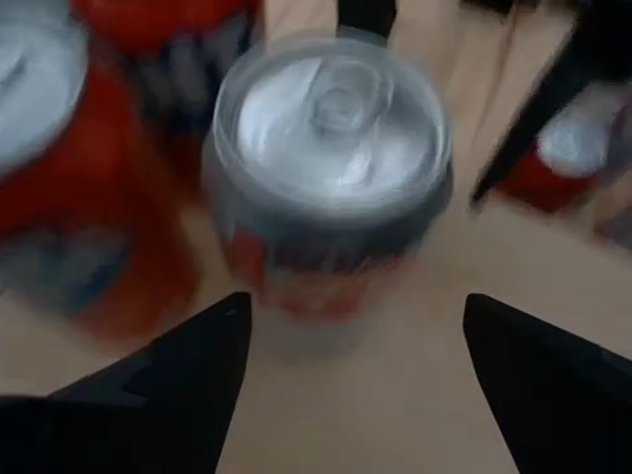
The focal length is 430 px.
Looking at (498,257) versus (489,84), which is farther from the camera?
(489,84)

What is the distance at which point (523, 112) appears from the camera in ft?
0.460

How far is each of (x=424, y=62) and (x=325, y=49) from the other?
1.359ft

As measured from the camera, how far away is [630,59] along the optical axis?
13.1cm

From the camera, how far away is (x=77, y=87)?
0.326 ft

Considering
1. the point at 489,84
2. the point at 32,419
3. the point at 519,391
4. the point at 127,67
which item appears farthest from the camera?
the point at 489,84

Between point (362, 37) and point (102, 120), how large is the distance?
97mm

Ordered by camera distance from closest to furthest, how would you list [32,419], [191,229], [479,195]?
[32,419], [479,195], [191,229]

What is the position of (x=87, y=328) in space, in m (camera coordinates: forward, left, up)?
(0.159, 0.085, -0.034)

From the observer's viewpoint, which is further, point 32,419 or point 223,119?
point 223,119

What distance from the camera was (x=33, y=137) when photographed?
0.093 meters

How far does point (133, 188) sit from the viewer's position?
0.119 m

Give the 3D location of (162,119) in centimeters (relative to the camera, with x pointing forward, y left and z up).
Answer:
(15.7, 5.6, 4.3)

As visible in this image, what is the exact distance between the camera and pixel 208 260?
20.9cm

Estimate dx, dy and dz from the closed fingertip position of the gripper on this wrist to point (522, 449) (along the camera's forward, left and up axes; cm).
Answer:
(-2.8, -2.8, -2.1)

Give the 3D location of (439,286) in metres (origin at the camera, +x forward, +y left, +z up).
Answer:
(0.213, -0.062, -0.025)

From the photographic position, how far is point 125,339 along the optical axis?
0.586 feet

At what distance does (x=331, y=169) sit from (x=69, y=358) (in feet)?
0.502

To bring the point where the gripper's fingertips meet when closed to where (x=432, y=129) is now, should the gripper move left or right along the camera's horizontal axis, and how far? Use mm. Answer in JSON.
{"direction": "right", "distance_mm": 20}

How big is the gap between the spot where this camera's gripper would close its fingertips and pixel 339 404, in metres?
0.091

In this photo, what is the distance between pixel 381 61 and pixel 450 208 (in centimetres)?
13.1

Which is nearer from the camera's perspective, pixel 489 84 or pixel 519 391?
pixel 519 391

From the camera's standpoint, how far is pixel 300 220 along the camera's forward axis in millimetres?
105

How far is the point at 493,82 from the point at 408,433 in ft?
1.414

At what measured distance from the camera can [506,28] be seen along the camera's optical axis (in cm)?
52.6

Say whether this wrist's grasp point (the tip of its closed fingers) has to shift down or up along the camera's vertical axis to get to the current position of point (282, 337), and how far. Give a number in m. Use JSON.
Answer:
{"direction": "down", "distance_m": 0.026}

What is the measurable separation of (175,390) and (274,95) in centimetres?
8.1
